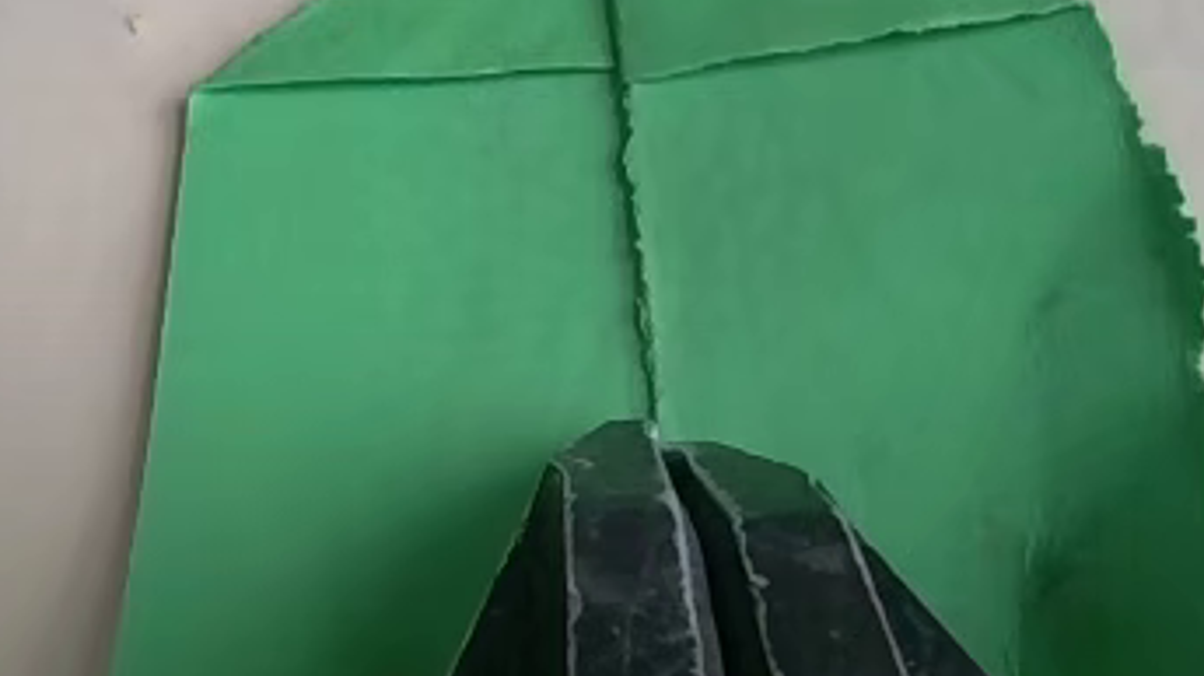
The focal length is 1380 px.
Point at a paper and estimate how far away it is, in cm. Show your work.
Pixel: (673, 131)
Edge pixels: (174, 271), (1185, 230)
Size in the image = √((1185 − 174)² + (271 − 230)²) = 1012 px
Real size ≈ 8.7 cm
Depth = focal length × real size / size in the image = 1380 × 8.7 / 1012 = 11.9 cm
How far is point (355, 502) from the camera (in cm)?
11.1
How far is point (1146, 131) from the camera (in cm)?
11.6
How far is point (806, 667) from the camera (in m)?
0.07
